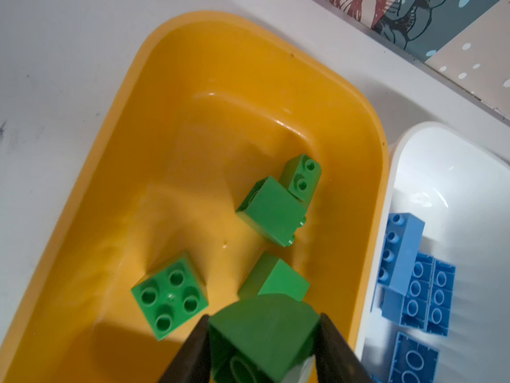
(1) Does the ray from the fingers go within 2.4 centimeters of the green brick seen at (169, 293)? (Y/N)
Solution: N
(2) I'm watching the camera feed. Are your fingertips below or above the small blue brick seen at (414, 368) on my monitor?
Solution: above
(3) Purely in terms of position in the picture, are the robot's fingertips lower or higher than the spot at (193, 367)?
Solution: higher
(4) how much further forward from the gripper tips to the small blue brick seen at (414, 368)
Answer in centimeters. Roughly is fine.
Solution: 5 centimeters
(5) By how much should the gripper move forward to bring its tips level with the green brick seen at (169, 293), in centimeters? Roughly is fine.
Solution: 3 centimeters
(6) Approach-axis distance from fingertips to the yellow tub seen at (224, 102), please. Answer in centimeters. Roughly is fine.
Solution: 14 centimeters
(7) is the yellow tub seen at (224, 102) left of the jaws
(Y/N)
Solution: Y
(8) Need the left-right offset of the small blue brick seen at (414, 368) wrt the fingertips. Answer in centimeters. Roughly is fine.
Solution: right by 13 centimeters
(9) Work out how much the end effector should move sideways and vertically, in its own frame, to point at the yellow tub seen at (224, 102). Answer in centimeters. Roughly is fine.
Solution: left by 3 centimeters and up by 7 centimeters
